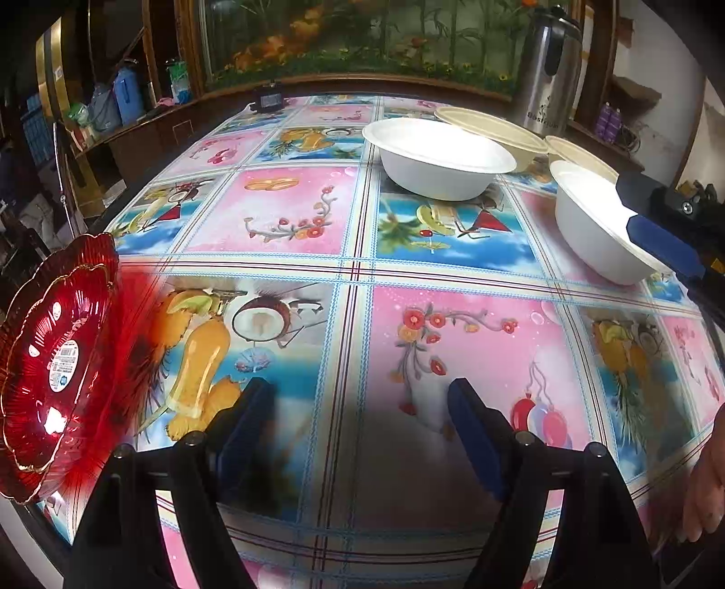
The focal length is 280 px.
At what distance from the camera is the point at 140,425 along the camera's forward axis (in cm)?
9.9

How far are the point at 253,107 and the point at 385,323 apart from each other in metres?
0.516

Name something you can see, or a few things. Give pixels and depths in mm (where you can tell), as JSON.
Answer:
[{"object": "counter", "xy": [317, 218], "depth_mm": 193}, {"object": "red plate", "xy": [55, 363]}]

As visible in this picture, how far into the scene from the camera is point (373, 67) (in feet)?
2.827

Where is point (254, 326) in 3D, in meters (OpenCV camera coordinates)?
(-0.054, 0.010, 0.138)

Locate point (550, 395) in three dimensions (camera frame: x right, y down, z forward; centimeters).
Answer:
(9.8, 4.5, 11.3)

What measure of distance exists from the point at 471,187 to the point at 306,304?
0.144 metres

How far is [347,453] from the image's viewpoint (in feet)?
0.333

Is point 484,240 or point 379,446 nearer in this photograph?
point 379,446

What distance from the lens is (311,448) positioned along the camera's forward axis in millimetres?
102

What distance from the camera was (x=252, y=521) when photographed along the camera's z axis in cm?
8.0

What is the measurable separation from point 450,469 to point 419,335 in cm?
6.6

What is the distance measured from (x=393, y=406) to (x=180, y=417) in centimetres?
10.1

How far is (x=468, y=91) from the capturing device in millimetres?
862

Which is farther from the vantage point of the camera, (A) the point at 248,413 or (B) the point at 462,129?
(B) the point at 462,129

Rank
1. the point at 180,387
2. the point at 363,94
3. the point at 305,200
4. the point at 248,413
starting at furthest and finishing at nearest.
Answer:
the point at 363,94 > the point at 305,200 > the point at 180,387 > the point at 248,413

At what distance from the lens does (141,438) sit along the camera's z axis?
0.312 feet

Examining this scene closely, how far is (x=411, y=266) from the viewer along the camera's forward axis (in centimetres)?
16.4
